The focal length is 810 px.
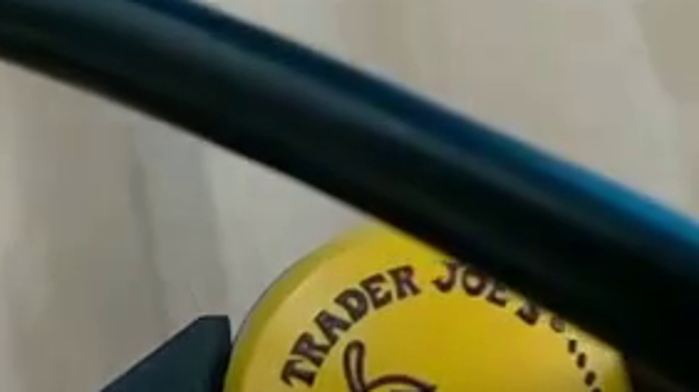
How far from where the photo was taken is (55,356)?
0.243m

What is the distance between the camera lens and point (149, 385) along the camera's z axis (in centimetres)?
8.1

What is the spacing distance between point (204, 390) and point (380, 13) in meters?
0.162

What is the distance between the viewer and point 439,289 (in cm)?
8.5

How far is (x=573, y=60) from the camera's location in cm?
22.5

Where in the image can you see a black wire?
(276, 88)

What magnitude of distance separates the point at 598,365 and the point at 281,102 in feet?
0.181

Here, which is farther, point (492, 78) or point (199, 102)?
point (492, 78)

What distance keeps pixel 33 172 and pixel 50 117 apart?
0.019 meters

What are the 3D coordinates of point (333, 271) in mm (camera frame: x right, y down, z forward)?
(-2, 8, 85)

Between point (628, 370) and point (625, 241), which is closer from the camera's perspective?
point (625, 241)

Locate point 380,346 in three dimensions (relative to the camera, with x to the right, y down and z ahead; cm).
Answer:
(0.3, 1.6, 8.3)

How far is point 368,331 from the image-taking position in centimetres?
8.3

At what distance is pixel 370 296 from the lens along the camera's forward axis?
3.32 inches

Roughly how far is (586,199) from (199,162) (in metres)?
0.226

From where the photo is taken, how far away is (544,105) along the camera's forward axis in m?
0.221

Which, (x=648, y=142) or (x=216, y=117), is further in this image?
(x=648, y=142)

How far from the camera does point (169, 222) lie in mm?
255
